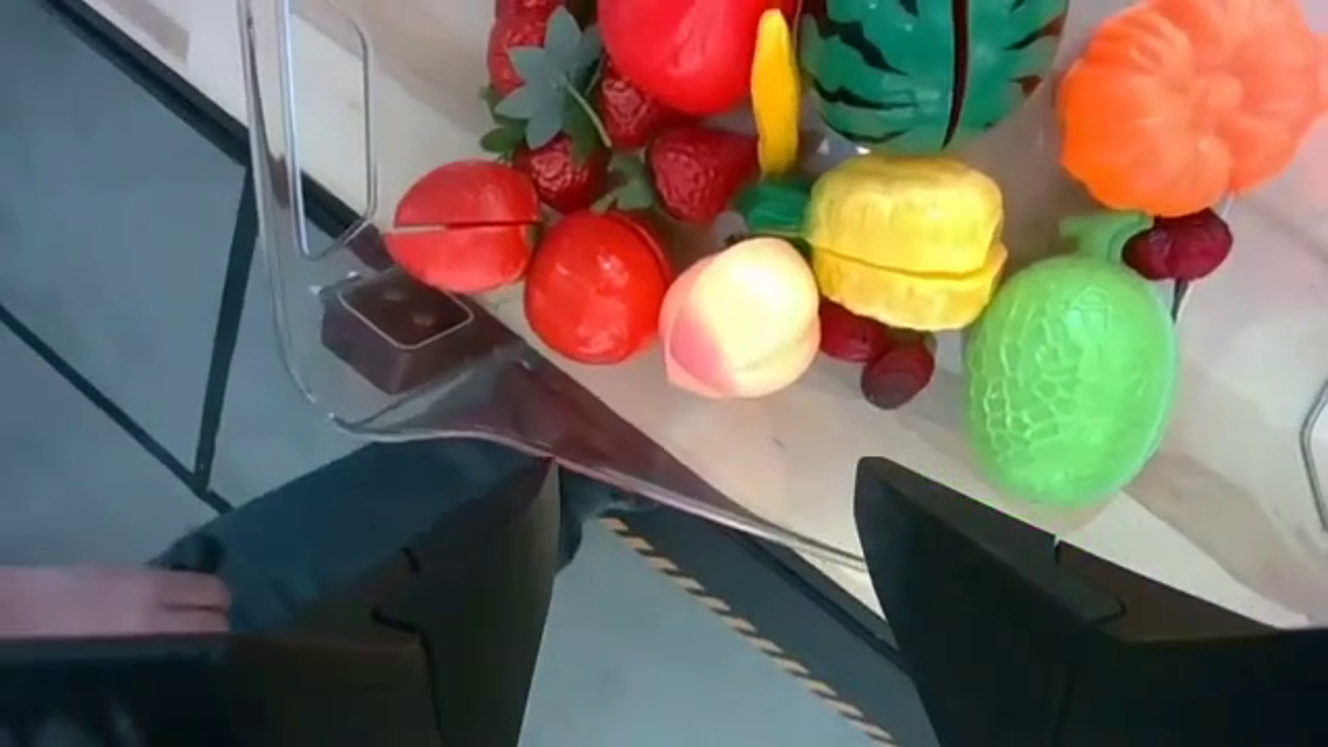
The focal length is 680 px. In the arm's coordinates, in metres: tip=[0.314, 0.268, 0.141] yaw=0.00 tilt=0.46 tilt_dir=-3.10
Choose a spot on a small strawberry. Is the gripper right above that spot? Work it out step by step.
Small strawberry: at (569, 179)
Spot straight below the gripper: (859, 318)
Gap right in the image ≈ -0.101 m
Gap up in the image ≈ 0.033 m
Image right, in the arm's axes = (cos(yaw), sin(yaw)) = (cos(0.00), sin(0.00)) = (1.000, 0.000)
Image up, in the arm's axes = (-sin(yaw), cos(yaw)) = (0.000, 1.000)
Move = gap right * image right + gap up * image up = -0.101 * (1.000, 0.000) + 0.033 * (0.000, 1.000) = (-0.101, 0.033) m
New position = tip + move = (0.314, 0.268) + (-0.101, 0.033) = (0.213, 0.301) m
Distance to move = sqrt((-0.101)^2 + 0.033^2) = 0.106 m
Lined up (within 0.02 m)? 0.106 >= 0.02, so no
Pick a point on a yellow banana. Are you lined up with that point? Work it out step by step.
Yellow banana: at (777, 102)
Spot straight below the gripper: (859, 318)
Gap right in the image ≈ -0.028 m
Gap up in the image ≈ 0.057 m
Image right, in the arm's axes = (cos(yaw), sin(yaw)) = (cos(0.00), sin(0.00)) = (1.000, 0.000)
Image up, in the arm's axes = (-sin(yaw), cos(yaw)) = (0.000, 1.000)
Move = gap right * image right + gap up * image up = -0.028 * (1.000, 0.000) + 0.057 * (0.000, 1.000) = (-0.028, 0.057) m
New position = tip + move = (0.314, 0.268) + (-0.028, 0.057) = (0.286, 0.325) m
Distance to move = sqrt((-0.028)^2 + 0.057^2) = 0.064 m
Lined up (within 0.02 m)? 0.064 >= 0.02, so no
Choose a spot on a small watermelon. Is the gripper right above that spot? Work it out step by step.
Small watermelon: at (924, 69)
Spot straight below the gripper: (859, 318)
Gap right in the image ≈ 0.011 m
Gap up in the image ≈ 0.065 m
Image right, in the arm's axes = (cos(yaw), sin(yaw)) = (cos(0.00), sin(0.00)) = (1.000, 0.000)
Image up, in the arm's axes = (-sin(yaw), cos(yaw)) = (0.000, 1.000)
Move = gap right * image right + gap up * image up = 0.011 * (1.000, 0.000) + 0.065 * (0.000, 1.000) = (0.011, 0.065) m
New position = tip + move = (0.314, 0.268) + (0.011, 0.065) = (0.325, 0.333) m
Distance to move = sqrt(0.011^2 + 0.065^2) = 0.066 m
Lined up (within 0.02 m)? 0.066 >= 0.02, so no
